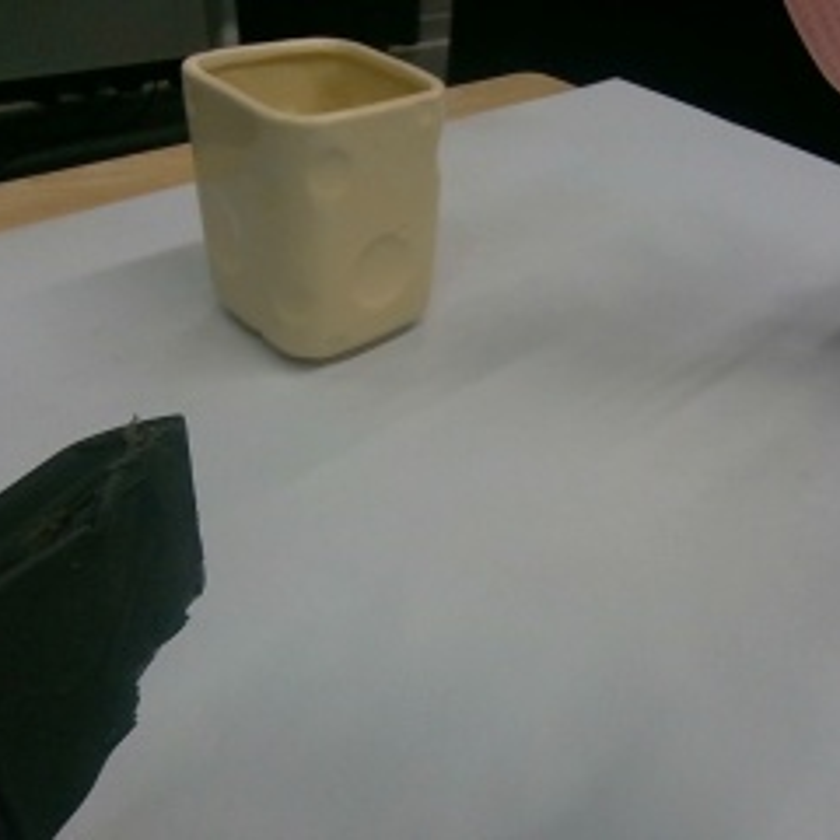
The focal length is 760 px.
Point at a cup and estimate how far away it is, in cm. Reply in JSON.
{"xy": [344, 253], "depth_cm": 30.1}
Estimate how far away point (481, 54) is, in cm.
155.1
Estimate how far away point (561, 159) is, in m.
0.54
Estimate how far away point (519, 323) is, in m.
0.38
